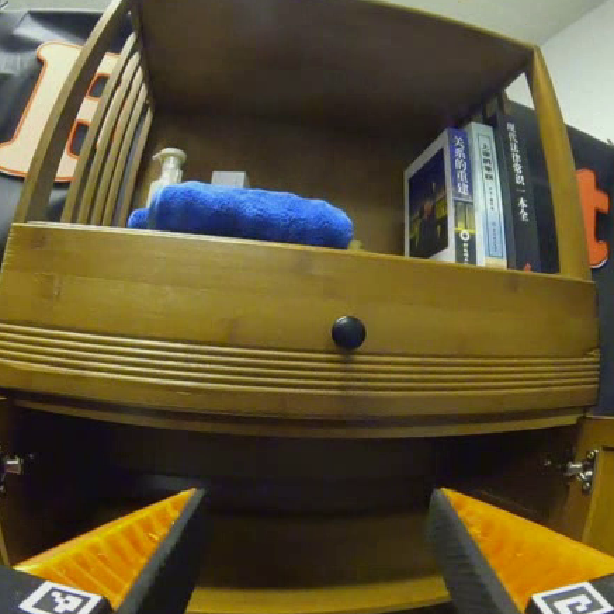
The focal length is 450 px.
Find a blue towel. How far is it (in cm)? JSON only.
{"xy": [245, 212], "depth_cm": 36.2}
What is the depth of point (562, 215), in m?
0.42
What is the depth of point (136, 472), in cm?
53.5
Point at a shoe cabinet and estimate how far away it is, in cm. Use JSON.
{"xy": [295, 342], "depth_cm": 32.1}
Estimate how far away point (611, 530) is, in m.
0.28
